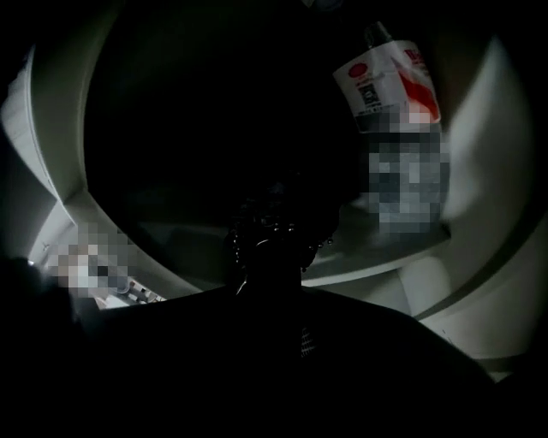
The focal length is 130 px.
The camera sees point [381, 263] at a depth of 11.0cm.
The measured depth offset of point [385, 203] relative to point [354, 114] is 3.4cm.
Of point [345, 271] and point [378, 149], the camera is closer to point [378, 149].
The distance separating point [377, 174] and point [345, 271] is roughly 10.5cm.
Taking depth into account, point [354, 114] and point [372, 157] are 3.6cm apart.
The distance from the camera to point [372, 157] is 8.2cm.
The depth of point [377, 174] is 9.0cm.
